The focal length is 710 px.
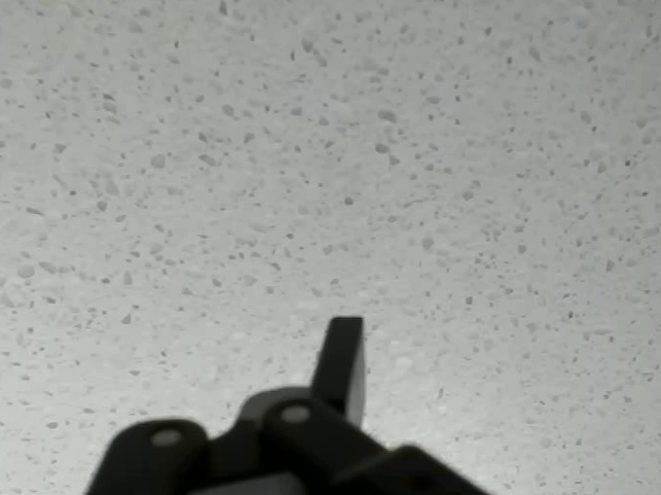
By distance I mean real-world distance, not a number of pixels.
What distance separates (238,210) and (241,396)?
2.85 inches

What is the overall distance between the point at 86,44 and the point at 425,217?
0.391 feet

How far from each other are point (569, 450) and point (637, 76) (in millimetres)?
158

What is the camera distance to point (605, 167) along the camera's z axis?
0.817 feet

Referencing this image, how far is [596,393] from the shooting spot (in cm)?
28.5

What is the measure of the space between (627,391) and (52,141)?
9.24 inches

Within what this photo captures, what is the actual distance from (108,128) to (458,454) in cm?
18.2

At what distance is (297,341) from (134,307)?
0.06 m

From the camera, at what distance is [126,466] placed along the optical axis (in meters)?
0.11

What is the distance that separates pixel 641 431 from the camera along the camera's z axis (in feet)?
0.97

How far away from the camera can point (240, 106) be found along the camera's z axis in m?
0.23

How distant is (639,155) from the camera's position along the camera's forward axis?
0.25 m

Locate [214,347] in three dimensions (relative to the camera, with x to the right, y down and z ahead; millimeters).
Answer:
(-41, 36, 263)

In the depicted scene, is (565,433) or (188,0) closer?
(188,0)

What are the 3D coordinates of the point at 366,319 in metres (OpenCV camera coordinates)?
(0.014, 0.027, 0.263)

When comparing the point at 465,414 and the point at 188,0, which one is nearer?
the point at 188,0

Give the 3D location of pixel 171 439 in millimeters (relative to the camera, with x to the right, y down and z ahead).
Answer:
(-24, 29, 112)

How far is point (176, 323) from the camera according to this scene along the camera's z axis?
258 mm

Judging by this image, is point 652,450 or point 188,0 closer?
point 188,0

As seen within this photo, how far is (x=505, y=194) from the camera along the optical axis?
0.25m

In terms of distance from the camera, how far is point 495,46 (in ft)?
0.76
